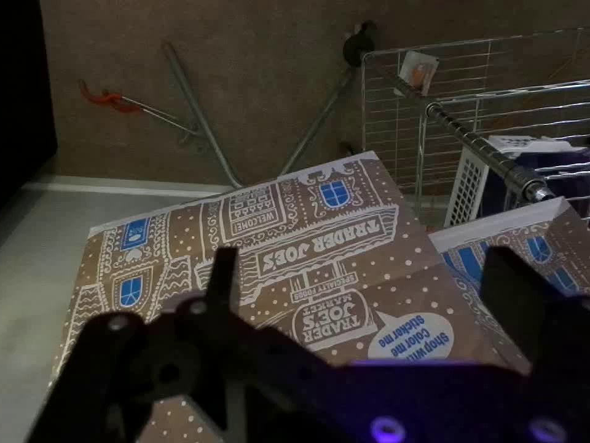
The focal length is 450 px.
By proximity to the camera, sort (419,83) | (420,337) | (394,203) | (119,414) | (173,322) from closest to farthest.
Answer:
(119,414) < (173,322) < (420,337) < (394,203) < (419,83)

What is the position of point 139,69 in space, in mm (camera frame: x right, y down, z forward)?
(-471, -461, 1354)

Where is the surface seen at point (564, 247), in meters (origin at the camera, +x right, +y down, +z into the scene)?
(0.262, 0.025, 0.448)

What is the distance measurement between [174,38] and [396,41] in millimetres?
668

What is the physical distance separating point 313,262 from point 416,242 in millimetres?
76

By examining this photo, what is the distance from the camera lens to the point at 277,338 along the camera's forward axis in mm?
96

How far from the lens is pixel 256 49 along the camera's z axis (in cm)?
135.8

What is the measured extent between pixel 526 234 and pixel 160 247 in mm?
363

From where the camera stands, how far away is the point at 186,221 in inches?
15.92

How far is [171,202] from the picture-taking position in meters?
1.473

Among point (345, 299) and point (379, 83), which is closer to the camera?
point (345, 299)

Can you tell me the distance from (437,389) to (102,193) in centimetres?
152.6

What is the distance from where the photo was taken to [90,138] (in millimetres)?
1449

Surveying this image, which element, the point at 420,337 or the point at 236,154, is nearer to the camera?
the point at 420,337

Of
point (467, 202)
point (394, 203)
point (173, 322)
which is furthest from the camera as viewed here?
point (467, 202)

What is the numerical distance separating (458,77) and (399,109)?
26.6cm

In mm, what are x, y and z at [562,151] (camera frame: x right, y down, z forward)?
(411, -108, 711)

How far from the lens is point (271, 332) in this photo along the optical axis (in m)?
0.098

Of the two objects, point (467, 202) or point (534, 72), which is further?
point (534, 72)

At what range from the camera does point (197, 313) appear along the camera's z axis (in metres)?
0.112

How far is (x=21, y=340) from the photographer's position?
0.888 m

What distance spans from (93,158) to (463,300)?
145.4 centimetres

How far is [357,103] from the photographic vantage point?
4.762 ft
